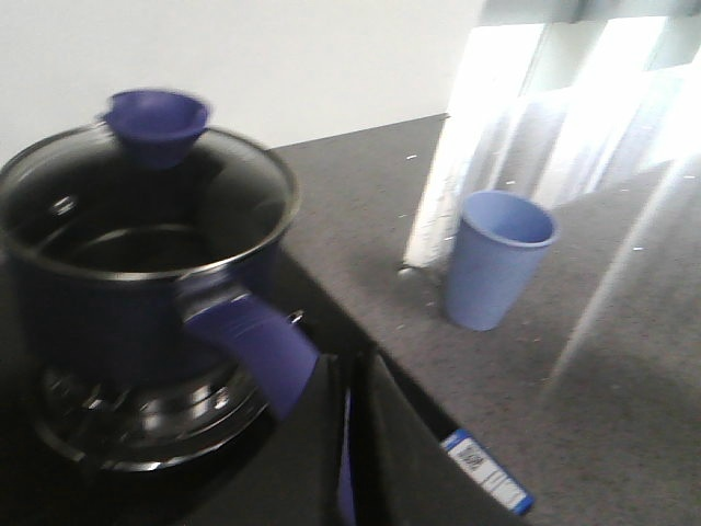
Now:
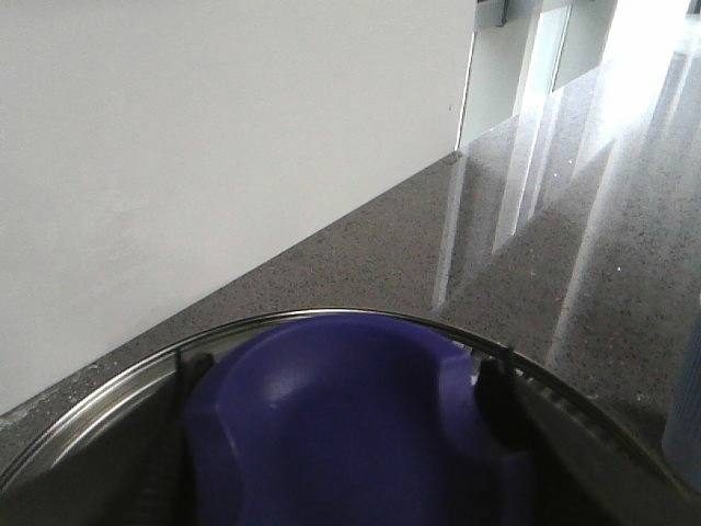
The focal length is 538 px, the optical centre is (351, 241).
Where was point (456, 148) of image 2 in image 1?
[447, 111]
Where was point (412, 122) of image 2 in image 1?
[405, 78]
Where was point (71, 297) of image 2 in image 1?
hidden
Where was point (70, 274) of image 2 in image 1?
hidden
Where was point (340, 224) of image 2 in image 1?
[326, 139]
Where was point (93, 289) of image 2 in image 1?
hidden
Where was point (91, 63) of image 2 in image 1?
out of view
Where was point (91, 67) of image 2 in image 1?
out of view
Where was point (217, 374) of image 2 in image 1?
on the gripper
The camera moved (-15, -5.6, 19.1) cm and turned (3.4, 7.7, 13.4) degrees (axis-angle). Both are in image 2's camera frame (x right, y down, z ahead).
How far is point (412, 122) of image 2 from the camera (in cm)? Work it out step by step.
In image 1: (405, 78)
Lens distortion: small
Without the rotation = (405, 78) rotated by (-3.4, -7.7, -13.4) degrees = (298, 112)
Disparity in x = 298 - 412 = -114 px
Pixels from centre = 298 - 351 = -53 px
Depth = (focal length * move right - pixels from centre * move ahead) / disparity = (538 * (-15) - (-53) * 19.1) / (-114) = (-8070 - (-1012.3)) / (-114) = -7057.7 / (-114) = 61.9 cm
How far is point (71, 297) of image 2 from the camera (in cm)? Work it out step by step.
In image 1: hidden, so can't triangulate
Depth by eye: about 34.7 cm
